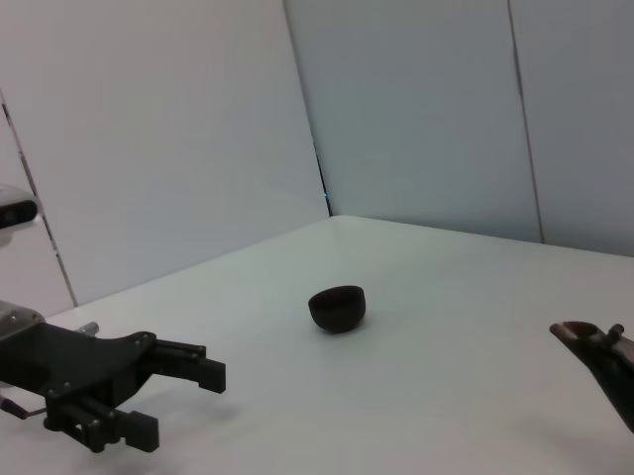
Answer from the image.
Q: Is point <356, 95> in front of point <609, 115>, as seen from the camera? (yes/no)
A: No.
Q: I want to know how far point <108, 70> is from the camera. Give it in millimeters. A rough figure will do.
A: 787
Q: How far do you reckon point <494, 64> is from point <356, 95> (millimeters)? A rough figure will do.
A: 243
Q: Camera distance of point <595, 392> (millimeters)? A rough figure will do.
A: 363
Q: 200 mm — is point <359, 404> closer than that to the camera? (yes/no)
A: No.
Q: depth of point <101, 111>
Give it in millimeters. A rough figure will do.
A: 789
